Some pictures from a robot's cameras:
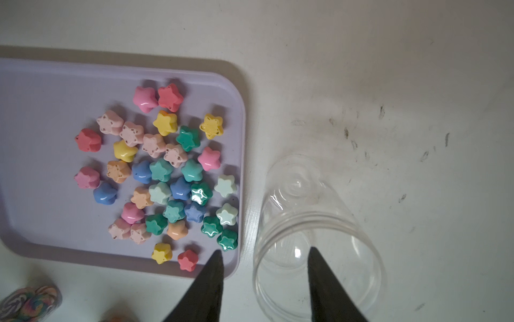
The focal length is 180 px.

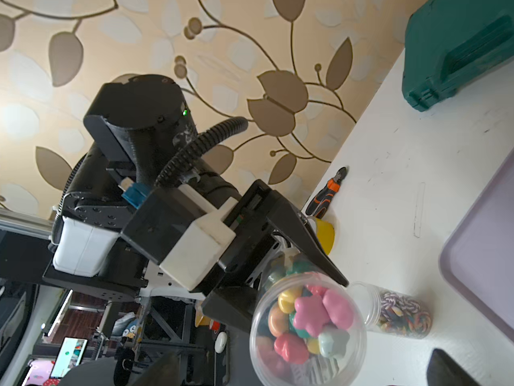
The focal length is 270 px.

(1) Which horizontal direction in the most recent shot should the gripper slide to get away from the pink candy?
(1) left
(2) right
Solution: 1
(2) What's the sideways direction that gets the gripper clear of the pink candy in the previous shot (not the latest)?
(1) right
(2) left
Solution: 1
